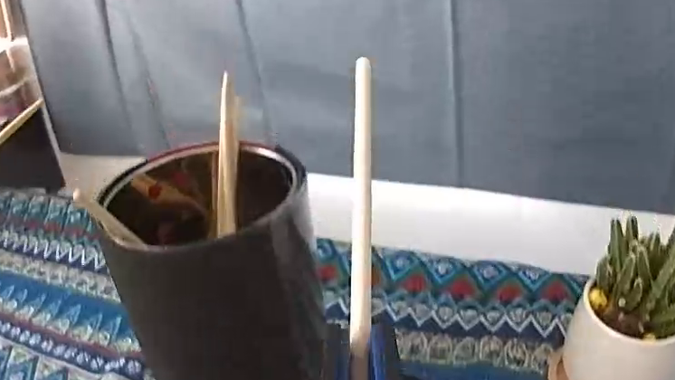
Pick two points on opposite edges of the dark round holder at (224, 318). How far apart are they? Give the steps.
Real size ~ 9.6 cm
Edges: (124, 307), (319, 282)
Size in the image = sqrt((319 - 124)**2 + (307 - 282)**2) = 197 px
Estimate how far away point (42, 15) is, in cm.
63.0
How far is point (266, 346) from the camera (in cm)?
25.8
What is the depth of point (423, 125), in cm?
50.9
